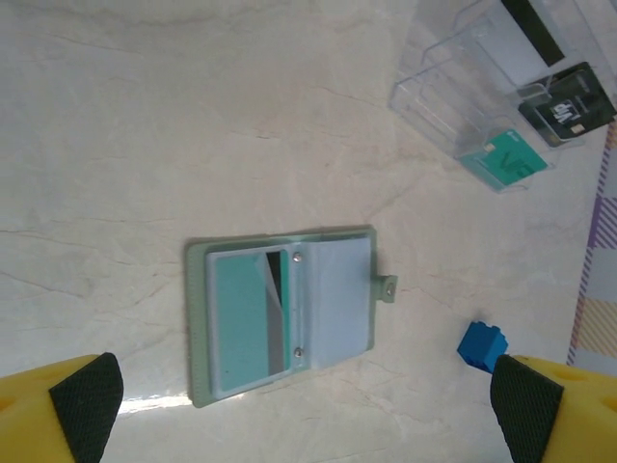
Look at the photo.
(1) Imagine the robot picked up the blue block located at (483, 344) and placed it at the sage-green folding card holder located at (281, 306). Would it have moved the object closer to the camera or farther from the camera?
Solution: Closer
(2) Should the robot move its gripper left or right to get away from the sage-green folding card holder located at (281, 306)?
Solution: Right
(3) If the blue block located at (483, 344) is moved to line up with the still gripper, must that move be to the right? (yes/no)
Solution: No
